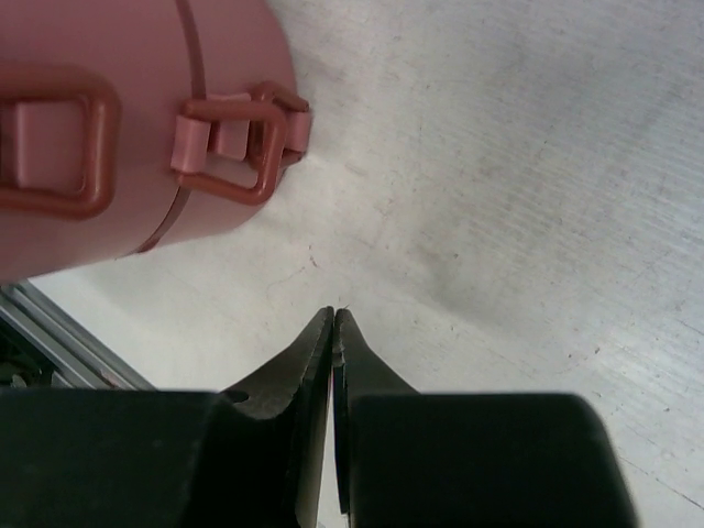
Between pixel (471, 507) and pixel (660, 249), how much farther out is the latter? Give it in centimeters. approx. 13.3 cm
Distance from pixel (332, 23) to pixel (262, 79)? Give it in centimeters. approx. 4.6 cm
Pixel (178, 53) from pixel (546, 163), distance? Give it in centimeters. approx. 14.1 cm
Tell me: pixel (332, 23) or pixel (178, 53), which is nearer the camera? pixel (178, 53)
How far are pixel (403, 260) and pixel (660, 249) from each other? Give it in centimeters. approx. 10.3 cm
